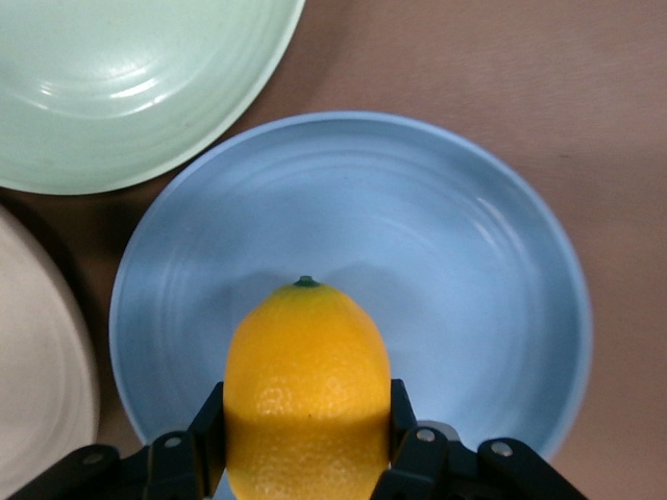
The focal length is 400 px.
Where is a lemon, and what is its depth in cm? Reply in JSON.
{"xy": [306, 398], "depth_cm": 11.9}
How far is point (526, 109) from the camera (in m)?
0.165
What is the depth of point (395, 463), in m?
0.097
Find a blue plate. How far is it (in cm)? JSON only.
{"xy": [380, 205], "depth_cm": 16.5}
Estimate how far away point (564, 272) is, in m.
0.158
